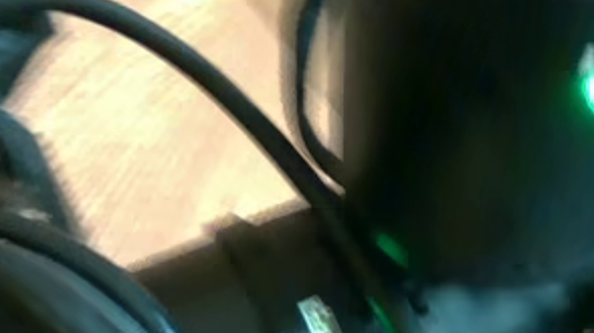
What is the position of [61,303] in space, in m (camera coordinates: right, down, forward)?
(-0.029, 0.017, 0.079)

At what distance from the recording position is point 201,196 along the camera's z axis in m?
0.563

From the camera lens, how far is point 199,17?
0.706m

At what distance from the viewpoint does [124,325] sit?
0.259ft

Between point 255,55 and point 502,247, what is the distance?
0.693 meters

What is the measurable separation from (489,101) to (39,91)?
431 mm

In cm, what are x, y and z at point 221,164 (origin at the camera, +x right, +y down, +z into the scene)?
(-7.1, -0.1, 61.2)

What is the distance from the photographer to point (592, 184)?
0.096m

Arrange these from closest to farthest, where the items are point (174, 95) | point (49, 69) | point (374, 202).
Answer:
point (374, 202), point (49, 69), point (174, 95)

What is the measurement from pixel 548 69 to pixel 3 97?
109mm

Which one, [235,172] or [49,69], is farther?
[235,172]

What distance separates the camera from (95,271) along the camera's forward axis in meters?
0.085

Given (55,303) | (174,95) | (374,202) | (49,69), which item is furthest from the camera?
(174,95)

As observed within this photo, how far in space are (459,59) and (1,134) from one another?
9.4 centimetres

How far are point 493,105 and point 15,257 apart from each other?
0.212 ft

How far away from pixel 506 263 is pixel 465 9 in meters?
0.051

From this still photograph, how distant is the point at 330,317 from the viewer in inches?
4.79

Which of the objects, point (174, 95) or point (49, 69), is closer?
point (49, 69)

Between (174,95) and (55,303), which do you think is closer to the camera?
(55,303)

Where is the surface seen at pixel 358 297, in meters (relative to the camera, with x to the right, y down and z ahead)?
(0.012, 0.025, 0.123)

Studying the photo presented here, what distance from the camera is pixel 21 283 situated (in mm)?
80

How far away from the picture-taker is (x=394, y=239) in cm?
11.7

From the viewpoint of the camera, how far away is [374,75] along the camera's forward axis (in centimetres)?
9.4
